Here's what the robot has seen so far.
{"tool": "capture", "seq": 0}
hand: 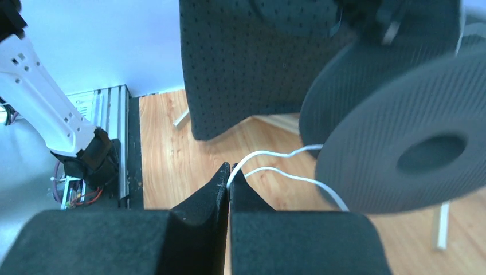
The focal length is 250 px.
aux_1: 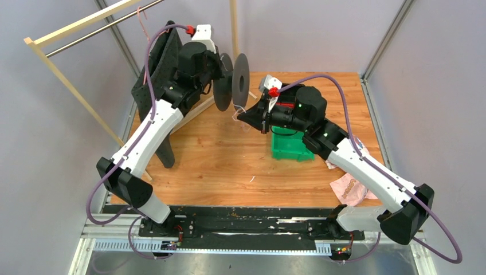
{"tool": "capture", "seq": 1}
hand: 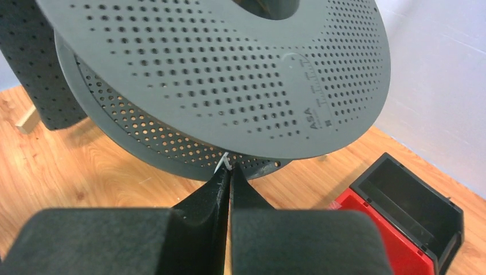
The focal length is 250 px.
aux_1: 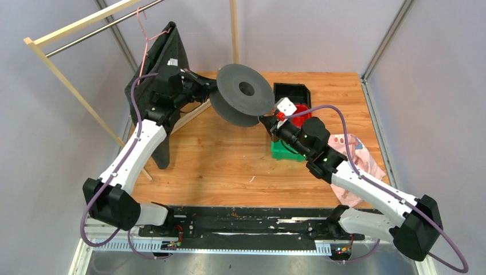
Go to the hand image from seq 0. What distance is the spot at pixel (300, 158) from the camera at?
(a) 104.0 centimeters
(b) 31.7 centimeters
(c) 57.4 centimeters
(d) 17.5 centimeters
c
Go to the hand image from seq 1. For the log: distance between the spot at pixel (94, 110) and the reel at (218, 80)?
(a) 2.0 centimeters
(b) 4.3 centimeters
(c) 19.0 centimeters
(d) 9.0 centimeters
d
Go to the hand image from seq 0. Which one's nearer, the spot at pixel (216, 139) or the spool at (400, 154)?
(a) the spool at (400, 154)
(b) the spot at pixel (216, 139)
a
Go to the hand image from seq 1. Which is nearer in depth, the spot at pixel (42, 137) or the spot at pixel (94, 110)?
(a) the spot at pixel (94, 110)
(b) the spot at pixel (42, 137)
a
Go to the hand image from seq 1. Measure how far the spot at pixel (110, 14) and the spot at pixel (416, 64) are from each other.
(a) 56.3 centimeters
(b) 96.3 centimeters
a
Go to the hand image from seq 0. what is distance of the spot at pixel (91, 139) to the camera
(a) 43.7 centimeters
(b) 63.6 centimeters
a
